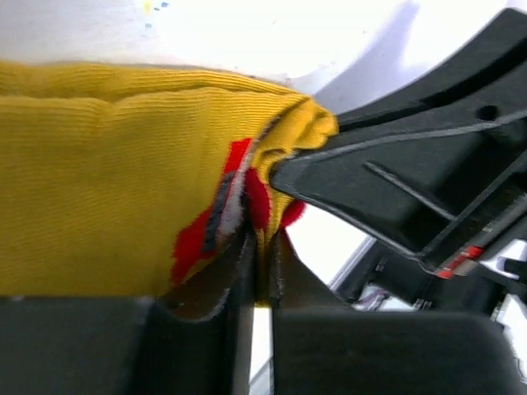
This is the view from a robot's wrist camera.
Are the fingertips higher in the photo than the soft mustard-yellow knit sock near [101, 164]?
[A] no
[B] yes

A

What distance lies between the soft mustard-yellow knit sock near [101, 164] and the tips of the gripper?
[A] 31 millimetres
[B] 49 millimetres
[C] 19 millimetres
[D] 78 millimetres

D

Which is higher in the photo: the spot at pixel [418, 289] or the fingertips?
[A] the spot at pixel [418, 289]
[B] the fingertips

B

